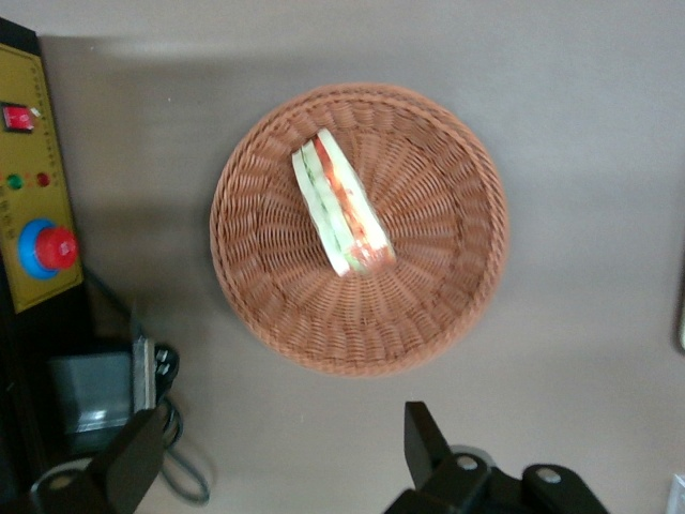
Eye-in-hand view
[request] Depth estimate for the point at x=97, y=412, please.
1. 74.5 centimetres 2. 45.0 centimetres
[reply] 2
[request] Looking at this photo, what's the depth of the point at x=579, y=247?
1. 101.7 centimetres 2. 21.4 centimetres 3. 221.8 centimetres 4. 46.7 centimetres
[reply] 4
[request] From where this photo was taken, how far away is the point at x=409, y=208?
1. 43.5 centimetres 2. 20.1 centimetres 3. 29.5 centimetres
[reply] 1
